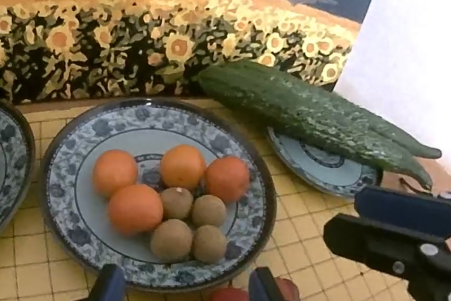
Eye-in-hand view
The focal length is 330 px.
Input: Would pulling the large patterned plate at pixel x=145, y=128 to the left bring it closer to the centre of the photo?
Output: No.
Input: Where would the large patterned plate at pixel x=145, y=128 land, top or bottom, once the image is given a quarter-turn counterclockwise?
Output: Bottom.
